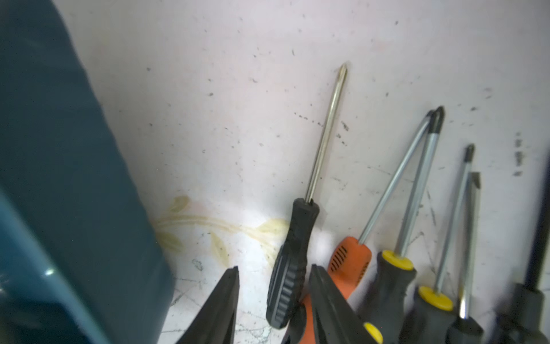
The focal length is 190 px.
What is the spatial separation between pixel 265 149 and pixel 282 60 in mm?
49

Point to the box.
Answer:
(59, 178)

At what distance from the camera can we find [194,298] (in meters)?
0.151

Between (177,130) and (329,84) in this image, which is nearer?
(329,84)

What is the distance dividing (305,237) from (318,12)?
0.381 ft

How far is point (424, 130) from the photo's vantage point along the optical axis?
0.100m

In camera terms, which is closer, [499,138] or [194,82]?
[499,138]

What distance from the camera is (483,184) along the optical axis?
9.7cm

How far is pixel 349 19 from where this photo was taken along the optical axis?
10.2cm

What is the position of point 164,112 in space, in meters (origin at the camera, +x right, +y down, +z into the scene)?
(-0.076, -0.037, 0.136)

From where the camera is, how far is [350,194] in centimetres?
11.3

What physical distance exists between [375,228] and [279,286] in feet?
0.212

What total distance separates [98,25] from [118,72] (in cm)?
3.6

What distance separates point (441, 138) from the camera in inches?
3.90

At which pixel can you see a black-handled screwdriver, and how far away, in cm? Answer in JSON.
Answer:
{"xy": [293, 259], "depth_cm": 10.9}

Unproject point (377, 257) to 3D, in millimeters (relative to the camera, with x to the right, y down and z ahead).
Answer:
(59, 47, 109)

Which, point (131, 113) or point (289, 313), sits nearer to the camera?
point (289, 313)

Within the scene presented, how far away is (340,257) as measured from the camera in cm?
10.7

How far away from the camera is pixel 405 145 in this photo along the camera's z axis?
0.103 meters
